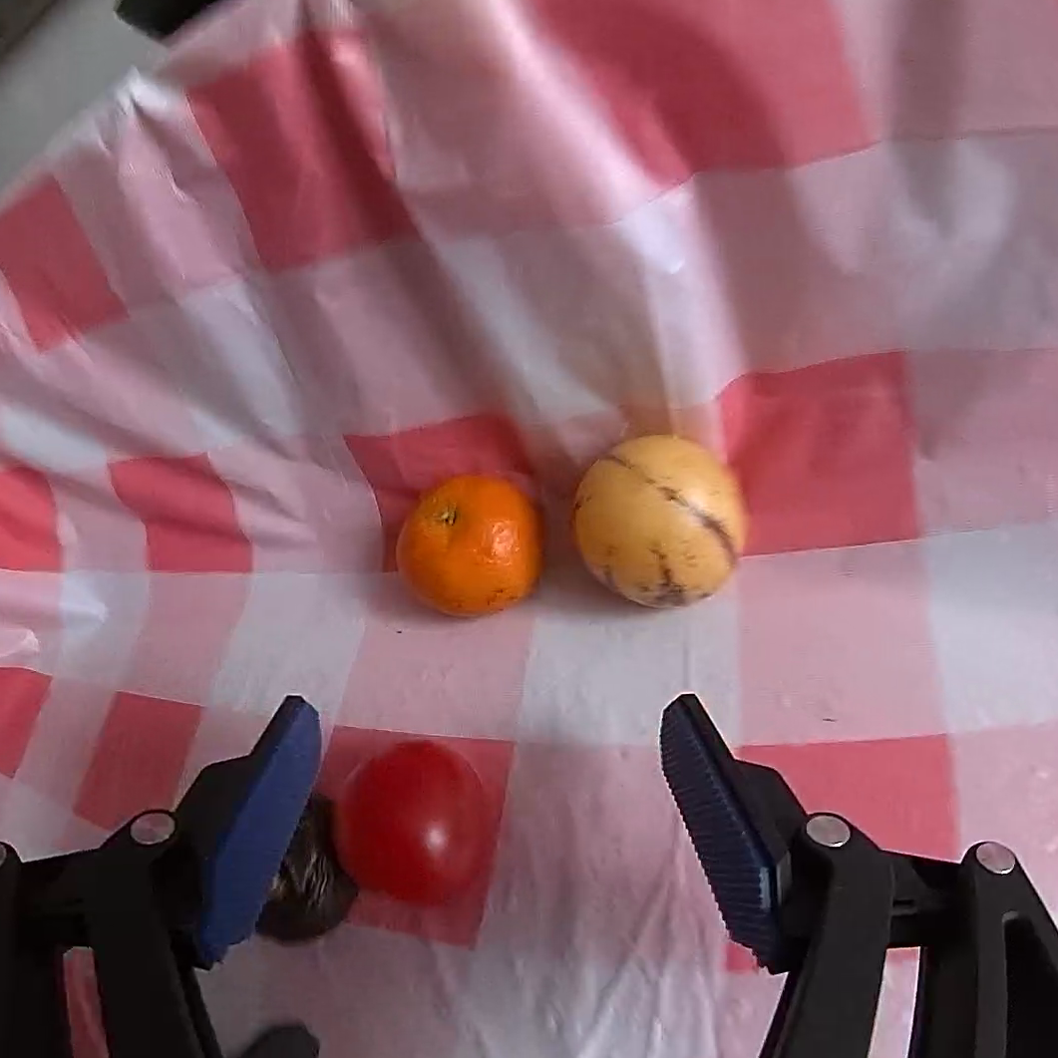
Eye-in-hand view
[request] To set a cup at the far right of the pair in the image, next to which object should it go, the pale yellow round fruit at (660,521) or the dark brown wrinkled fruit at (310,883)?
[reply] the pale yellow round fruit
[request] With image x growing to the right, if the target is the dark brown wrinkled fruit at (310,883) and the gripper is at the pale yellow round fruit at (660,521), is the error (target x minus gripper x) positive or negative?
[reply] negative
